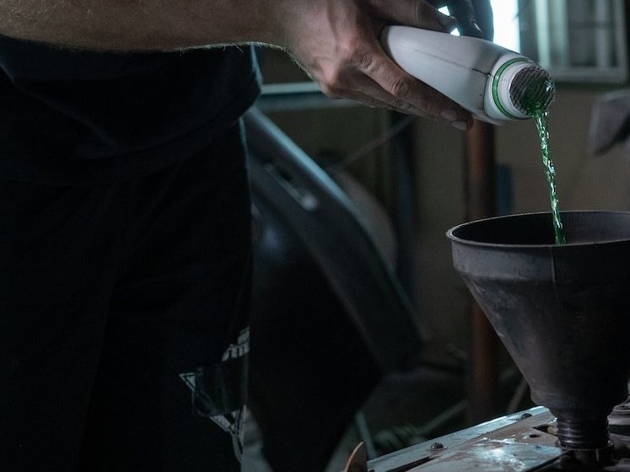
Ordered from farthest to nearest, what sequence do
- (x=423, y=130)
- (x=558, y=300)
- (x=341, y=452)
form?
1. (x=423, y=130)
2. (x=341, y=452)
3. (x=558, y=300)

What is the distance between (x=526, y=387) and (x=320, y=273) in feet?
2.62

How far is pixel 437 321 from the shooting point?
4114mm

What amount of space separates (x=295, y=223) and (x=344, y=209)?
0.16 metres

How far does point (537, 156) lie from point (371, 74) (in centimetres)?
283

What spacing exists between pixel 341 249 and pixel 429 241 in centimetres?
168

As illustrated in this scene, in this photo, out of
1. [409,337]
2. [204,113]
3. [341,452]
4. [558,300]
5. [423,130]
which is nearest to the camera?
[558,300]

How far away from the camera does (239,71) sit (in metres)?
1.37

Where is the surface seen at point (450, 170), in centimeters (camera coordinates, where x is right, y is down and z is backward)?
(52, -25, -399)

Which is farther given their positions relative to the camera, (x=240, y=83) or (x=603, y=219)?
(x=240, y=83)

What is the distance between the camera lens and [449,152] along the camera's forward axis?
3969mm

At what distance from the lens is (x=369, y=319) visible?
2.43m

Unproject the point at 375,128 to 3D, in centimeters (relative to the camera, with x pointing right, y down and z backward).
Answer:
(25, -43, -424)

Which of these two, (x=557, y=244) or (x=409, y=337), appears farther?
(x=409, y=337)

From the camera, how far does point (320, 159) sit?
4.29 meters

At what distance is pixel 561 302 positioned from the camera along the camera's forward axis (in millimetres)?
878

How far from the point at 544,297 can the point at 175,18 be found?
468mm

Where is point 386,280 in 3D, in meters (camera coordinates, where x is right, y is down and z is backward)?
(0.17, 0.11, -2.52)

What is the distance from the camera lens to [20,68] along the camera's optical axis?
1157 mm

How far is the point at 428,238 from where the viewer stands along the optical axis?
4.13 metres

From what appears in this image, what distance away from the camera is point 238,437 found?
1.44 m

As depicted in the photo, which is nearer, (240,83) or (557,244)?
(557,244)

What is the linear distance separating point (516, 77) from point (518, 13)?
124 centimetres
